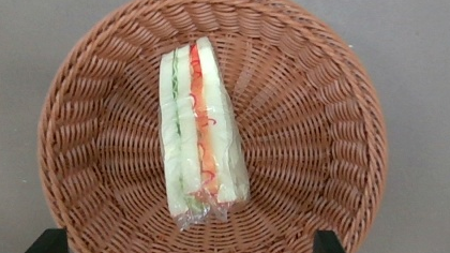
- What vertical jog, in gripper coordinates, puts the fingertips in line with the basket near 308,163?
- 4.1 cm down
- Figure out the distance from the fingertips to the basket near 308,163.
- 24.1 cm
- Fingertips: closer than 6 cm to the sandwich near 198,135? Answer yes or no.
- No
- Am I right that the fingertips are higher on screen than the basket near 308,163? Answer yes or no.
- No
